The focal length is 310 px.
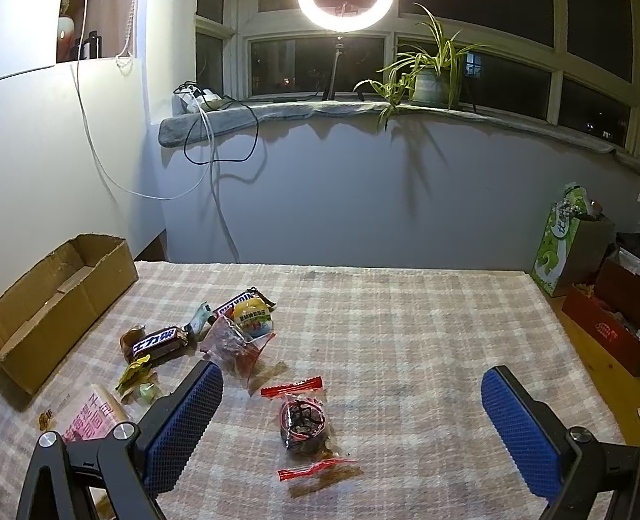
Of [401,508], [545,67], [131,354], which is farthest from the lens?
[545,67]

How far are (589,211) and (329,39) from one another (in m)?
1.276

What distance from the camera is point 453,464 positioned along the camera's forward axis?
0.595 feet

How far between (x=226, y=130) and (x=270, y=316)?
0.578m

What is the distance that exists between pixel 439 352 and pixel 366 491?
6.27 inches

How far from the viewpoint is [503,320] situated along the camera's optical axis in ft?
1.029

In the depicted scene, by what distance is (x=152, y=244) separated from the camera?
854 millimetres

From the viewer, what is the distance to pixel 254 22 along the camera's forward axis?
44.72 inches

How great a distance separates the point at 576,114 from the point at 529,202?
107.7 cm

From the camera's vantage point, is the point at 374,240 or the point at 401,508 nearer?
the point at 401,508

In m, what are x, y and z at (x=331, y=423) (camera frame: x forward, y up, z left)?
(0.229, -0.131, -0.007)

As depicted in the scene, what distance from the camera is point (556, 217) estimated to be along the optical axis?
0.665m

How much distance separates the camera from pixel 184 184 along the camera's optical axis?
0.805m

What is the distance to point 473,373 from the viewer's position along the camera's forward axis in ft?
0.845

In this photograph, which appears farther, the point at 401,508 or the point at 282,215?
the point at 282,215

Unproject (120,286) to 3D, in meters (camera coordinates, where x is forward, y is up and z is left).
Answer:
(0.381, -0.033, 0.286)

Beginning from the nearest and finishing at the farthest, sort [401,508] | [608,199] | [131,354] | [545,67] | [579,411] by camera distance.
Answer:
[401,508] → [579,411] → [131,354] → [608,199] → [545,67]

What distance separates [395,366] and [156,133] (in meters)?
0.828

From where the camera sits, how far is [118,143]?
0.617 metres

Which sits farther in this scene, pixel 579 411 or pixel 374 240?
pixel 374 240

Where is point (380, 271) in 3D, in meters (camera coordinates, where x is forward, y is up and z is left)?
(0.414, -0.015, -0.081)

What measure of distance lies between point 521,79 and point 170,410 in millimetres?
1751

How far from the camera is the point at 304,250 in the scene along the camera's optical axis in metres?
0.864
